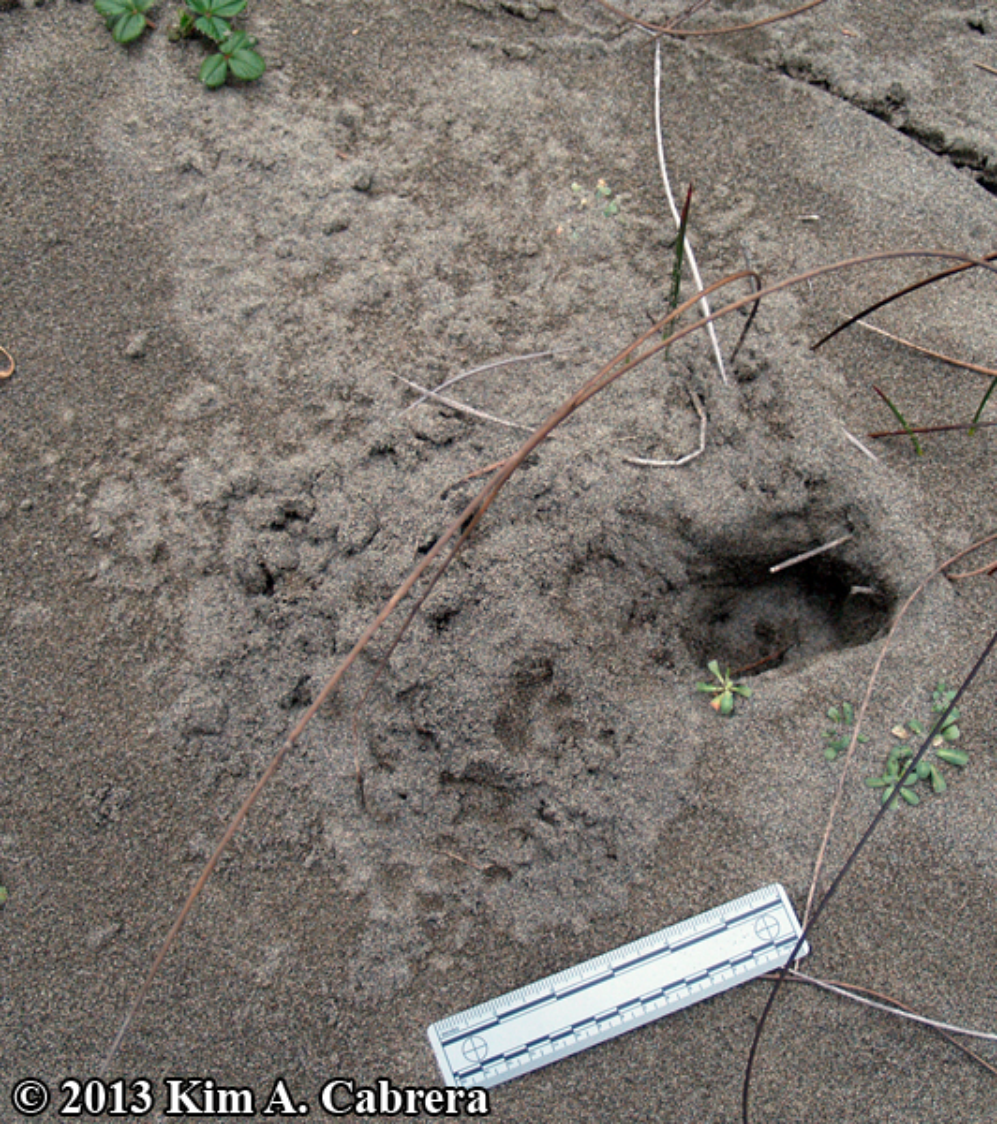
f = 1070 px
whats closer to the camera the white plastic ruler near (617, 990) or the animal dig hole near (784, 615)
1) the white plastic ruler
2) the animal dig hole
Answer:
1
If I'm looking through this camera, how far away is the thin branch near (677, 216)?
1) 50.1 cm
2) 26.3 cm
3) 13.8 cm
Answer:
1
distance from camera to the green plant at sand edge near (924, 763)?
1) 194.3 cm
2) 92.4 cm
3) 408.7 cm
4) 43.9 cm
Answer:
4
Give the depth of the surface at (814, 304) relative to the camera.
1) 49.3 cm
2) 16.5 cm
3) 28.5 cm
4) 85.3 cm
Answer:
1
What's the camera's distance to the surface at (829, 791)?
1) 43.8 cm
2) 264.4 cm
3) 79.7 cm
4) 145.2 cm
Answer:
1
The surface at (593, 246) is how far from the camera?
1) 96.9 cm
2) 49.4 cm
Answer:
2
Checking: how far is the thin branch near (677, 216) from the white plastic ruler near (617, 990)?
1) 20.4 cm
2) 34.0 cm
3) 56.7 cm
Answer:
2
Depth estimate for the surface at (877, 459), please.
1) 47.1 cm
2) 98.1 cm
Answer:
1
